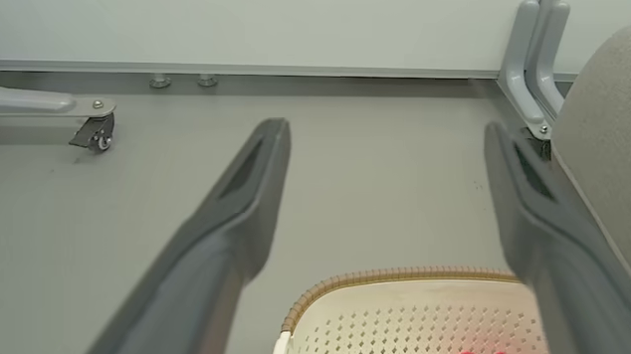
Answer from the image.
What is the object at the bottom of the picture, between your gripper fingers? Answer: It is a cream-coloured basket with small holes and a tan rim.
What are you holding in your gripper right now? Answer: Nothing, the gripper is empty.
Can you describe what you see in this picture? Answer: Two grey gripper fingers reach over a grey floor toward a cream perforated basket with a tan rim, with a white panel and metal legs on casters in the background.
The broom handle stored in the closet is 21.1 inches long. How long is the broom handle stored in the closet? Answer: The broom handle is 21.1 inches long.
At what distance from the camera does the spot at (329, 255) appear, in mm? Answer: about 689 millimeters
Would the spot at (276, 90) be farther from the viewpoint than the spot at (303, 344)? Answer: yes
